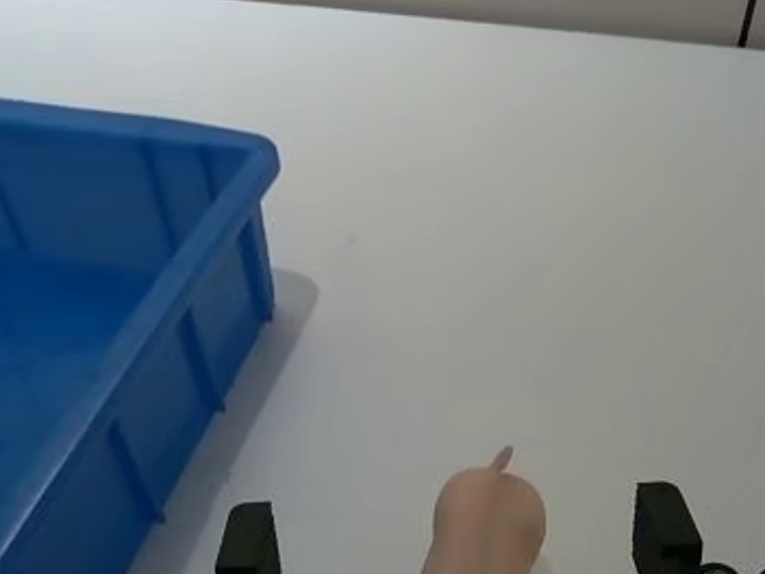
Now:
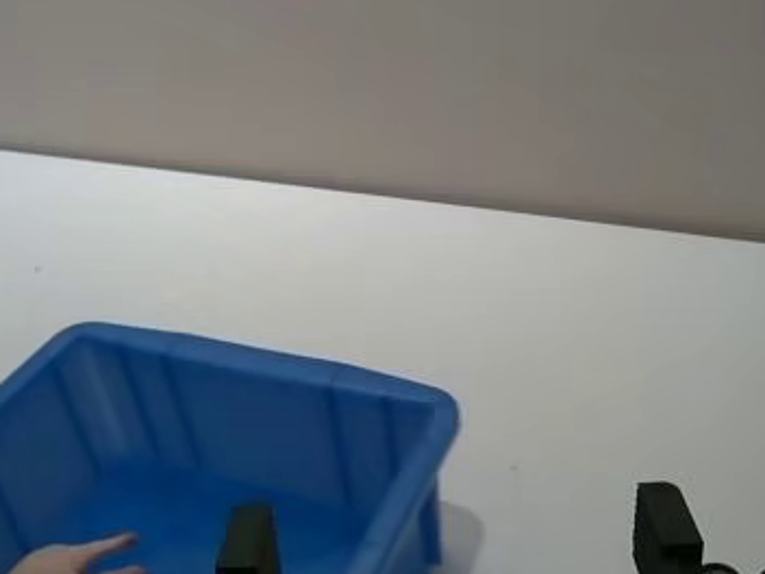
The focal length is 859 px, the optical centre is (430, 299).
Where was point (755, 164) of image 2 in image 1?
out of view
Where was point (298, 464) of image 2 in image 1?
[124, 233]
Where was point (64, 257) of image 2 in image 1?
out of view
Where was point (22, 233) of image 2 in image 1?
out of view
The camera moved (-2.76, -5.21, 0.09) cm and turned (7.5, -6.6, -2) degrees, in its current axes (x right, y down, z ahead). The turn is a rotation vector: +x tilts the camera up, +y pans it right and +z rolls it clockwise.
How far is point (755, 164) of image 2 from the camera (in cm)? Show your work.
Same point in image 1: out of view, so can't triangulate
Estimated depth ≈ 49.0 cm
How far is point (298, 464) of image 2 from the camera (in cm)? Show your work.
Same point in image 1: (124, 233)
Lens distortion: small
Without the rotation = (124, 233) rotated by (-7.5, 6.6, 2) degrees = (233, 337)
Shift in y = 337 - 464 = -127 px
Pixels from centre = 337 - 299 = 38 px
Depth = (focal length × move down - pixels from centre × move ahead) / shift = (859 × (-5.21) - 38 × 0.09) / (-127) = (-4475.39 - 3.42) / (-127) = -4478.81 / (-127) = 35.3 cm
